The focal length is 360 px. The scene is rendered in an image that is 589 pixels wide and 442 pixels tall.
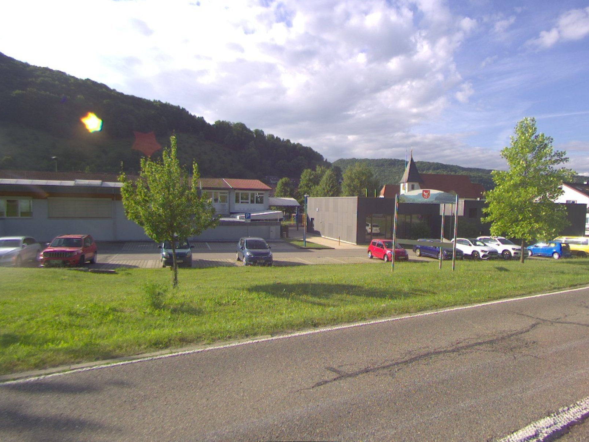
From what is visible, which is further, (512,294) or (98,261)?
(98,261)

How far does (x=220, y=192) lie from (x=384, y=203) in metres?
25.2

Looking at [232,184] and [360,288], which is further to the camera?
[232,184]

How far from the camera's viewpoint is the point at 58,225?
3206 cm

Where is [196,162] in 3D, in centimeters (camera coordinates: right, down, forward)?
(-313, -178, 1159)

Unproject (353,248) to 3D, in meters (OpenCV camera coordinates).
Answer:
(5.30, 2.40, 32.61)

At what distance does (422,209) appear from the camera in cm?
4165

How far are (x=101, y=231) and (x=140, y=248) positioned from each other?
693 cm

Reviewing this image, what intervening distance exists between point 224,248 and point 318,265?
1197cm

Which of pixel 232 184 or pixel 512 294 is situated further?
pixel 232 184

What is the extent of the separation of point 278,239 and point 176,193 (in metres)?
25.8

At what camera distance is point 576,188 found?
70198 millimetres

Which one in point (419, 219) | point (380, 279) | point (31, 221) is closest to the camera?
point (380, 279)

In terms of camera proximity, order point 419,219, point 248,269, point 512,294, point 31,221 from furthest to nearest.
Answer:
point 419,219 → point 31,221 → point 248,269 → point 512,294

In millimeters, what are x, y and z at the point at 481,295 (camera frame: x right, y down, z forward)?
(3988, 1532, 7640)

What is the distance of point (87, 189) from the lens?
31795 mm

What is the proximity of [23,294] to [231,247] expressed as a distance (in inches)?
845

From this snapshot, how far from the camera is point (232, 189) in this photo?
2141 inches

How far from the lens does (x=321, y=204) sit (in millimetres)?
46927

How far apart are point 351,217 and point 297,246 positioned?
30.1 feet

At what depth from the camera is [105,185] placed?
32192mm

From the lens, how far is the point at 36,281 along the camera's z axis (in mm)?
12167

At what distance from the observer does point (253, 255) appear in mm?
21502
